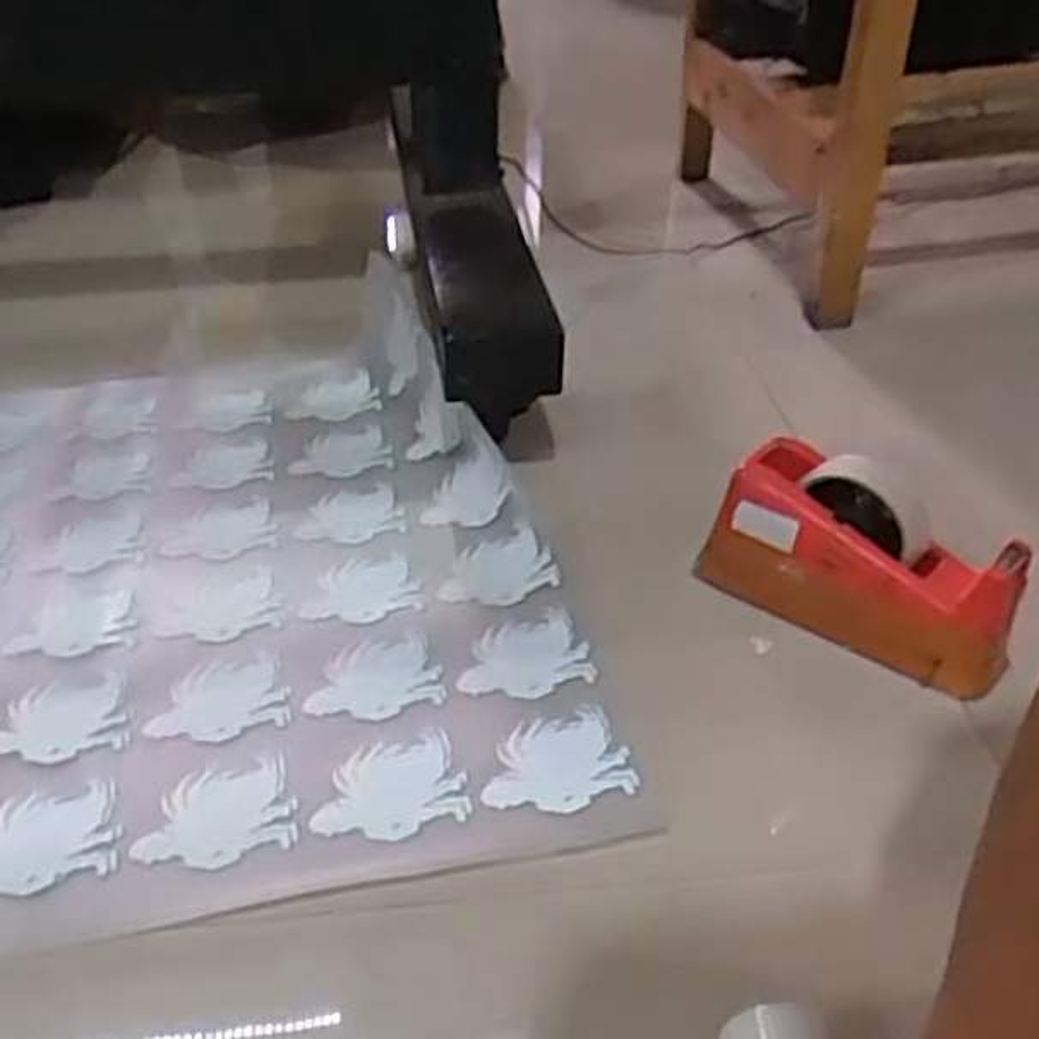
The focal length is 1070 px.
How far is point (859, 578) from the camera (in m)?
0.671
